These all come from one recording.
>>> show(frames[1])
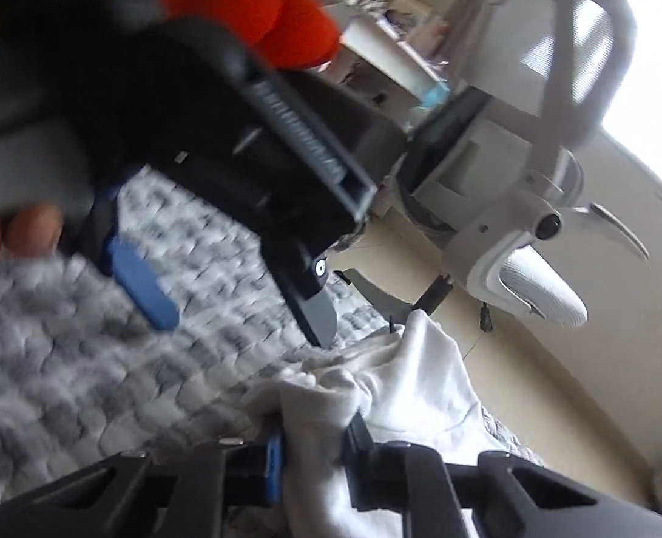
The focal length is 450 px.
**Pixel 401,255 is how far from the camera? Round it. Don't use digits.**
two hundred seven centimetres

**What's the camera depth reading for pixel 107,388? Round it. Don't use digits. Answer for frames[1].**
nineteen centimetres

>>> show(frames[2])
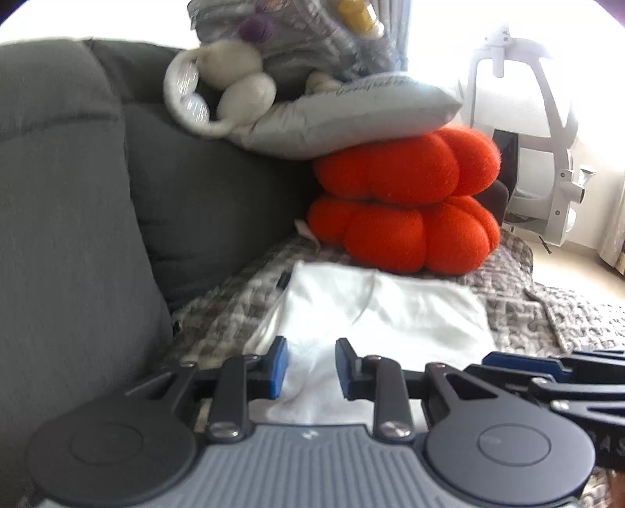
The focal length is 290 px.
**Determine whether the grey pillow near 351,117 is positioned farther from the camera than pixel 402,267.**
no

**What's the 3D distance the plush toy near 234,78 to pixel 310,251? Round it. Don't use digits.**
thirty-two centimetres

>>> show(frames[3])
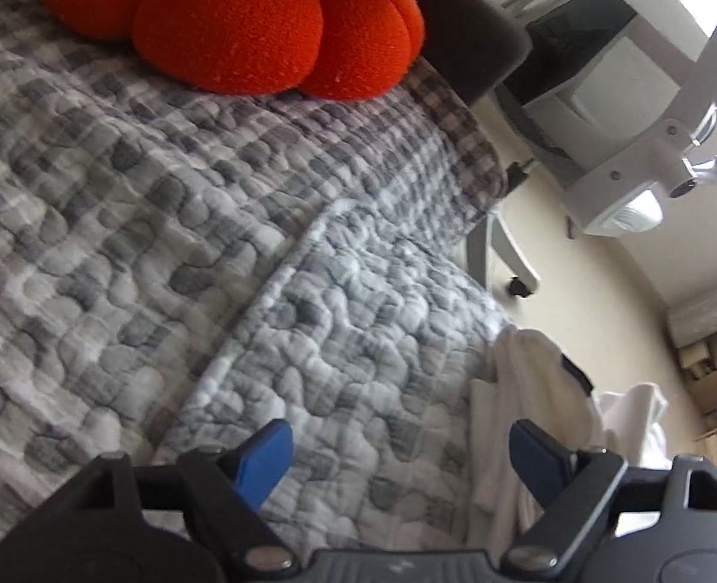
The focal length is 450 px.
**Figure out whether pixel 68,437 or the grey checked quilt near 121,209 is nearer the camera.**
pixel 68,437

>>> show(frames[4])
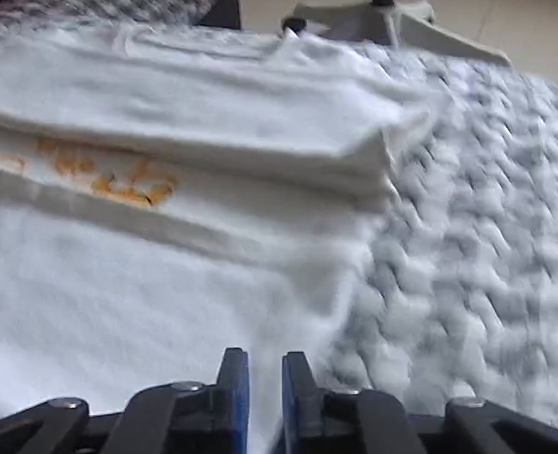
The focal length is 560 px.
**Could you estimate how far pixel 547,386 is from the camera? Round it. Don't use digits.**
twenty centimetres

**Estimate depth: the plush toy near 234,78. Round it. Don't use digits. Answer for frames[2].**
thirty-seven centimetres

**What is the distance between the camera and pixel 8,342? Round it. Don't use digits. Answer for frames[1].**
seventeen centimetres

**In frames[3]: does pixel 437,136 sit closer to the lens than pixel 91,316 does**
no

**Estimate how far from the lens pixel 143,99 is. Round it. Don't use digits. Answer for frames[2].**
thirty centimetres

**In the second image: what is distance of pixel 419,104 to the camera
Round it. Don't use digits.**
thirty-two centimetres

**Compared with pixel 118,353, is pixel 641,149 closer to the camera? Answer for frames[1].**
no

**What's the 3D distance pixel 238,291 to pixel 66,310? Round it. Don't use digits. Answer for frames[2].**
twenty-four centimetres

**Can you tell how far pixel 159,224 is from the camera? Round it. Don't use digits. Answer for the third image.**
nineteen centimetres

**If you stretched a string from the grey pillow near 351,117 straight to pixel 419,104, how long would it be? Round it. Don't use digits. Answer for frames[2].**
ten centimetres

